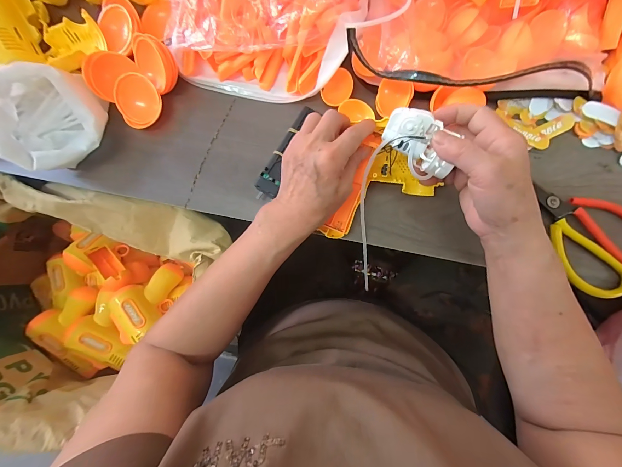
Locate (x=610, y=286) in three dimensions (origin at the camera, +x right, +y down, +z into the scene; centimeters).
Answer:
(30.4, 5.3, 27.3)

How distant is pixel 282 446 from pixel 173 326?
147 millimetres

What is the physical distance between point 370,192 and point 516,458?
240mm

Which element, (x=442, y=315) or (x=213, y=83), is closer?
(x=213, y=83)

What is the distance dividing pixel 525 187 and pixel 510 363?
16.8 cm

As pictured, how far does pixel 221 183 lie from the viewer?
331 mm

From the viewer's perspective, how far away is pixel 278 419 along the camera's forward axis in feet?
0.60

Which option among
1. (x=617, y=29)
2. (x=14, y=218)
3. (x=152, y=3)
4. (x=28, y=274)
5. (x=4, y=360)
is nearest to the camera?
(x=617, y=29)

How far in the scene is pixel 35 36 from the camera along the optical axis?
33.7 centimetres

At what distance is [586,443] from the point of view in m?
0.21

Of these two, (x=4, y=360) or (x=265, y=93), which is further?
(x=4, y=360)

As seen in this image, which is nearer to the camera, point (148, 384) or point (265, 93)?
point (148, 384)

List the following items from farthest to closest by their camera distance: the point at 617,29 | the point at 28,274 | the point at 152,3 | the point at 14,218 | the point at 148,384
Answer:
the point at 28,274 → the point at 14,218 → the point at 152,3 → the point at 617,29 → the point at 148,384

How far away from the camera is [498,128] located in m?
0.22

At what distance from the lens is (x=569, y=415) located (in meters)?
0.22

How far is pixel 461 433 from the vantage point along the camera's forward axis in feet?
0.62

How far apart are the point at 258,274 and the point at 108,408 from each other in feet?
0.49

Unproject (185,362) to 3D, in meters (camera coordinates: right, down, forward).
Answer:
(-0.117, 0.120, 0.250)

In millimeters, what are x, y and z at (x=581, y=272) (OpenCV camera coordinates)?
(272, 39, 271)

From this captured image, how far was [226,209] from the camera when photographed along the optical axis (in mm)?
325

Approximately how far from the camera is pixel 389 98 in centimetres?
29.7

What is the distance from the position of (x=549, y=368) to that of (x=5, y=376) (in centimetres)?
66.8

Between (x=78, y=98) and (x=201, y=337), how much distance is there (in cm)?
30.6
